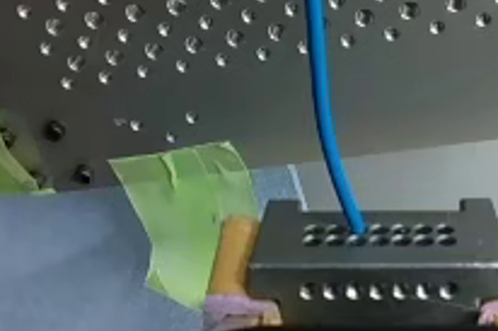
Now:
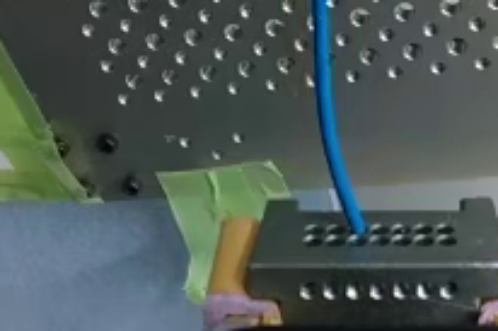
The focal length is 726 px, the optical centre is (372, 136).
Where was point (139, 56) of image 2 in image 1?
[79, 37]
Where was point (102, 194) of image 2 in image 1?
[54, 184]
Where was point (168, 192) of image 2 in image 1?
[122, 179]
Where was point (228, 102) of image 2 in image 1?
[177, 81]
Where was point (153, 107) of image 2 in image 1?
[99, 90]
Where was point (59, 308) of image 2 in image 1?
[20, 305]
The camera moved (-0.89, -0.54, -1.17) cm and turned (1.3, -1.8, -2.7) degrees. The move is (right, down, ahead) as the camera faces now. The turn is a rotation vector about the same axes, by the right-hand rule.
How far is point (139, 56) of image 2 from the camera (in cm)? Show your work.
Same point in image 1: (79, 37)
Lens distortion: small
With the camera's turn undone = (79, 37) rotated by (-1.3, 1.8, 2.7) degrees = (111, 42)
Disparity in x = 111 - 139 = -28 px
Pixels from centre = 111 - 372 = -261 px
Depth = (focal length * move right - pixels from centre * move ahead) / disparity = (726 * (-0.89) - (-261) * (-1.17)) / (-28) = (-646.14 - 305.37) / (-28) = -951.51 / (-28) = 34.0 cm
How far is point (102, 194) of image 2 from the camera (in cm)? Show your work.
Same point in image 1: (54, 184)
Lens distortion: small
With the camera's turn undone = (54, 184) rotated by (-1.3, 1.8, 2.7) degrees = (78, 185)
Disparity in x = 78 - 102 = -24 px
Pixels from centre = 78 - 372 = -294 px
Depth = (focal length * move right - pixels from centre * move ahead) / disparity = (726 * (-0.89) - (-294) * (-1.17)) / (-24) = (-646.14 - 343.98) / (-24) = -990.12 / (-24) = 41.3 cm
